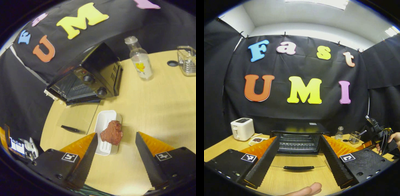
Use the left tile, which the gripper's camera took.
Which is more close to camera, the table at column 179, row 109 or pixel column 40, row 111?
It's the table at column 179, row 109.

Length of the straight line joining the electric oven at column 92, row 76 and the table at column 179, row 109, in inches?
Somewhere around 11.0 inches.

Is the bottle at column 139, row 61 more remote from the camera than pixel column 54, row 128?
No

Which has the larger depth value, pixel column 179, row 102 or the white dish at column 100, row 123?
The white dish at column 100, row 123 is the more distant one.

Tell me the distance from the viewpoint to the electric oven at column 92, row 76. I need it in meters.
Somewhere near 0.259 meters.

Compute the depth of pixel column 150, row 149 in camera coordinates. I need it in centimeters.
Depth: 7.2 centimeters.

